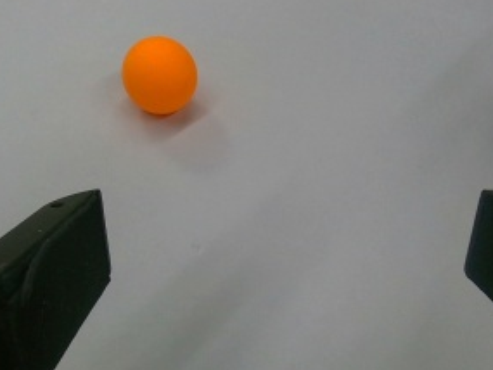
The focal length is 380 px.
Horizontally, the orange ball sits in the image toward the left.
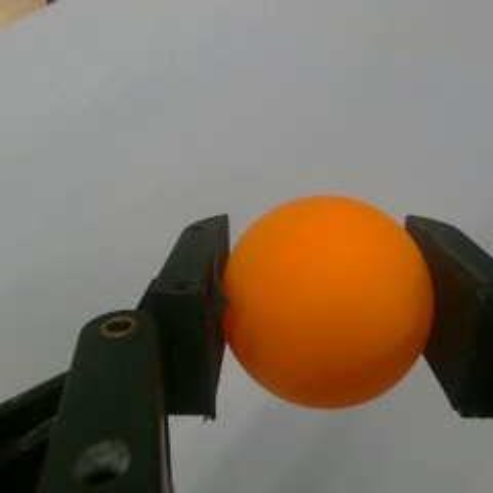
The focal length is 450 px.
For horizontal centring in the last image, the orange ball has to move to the left.
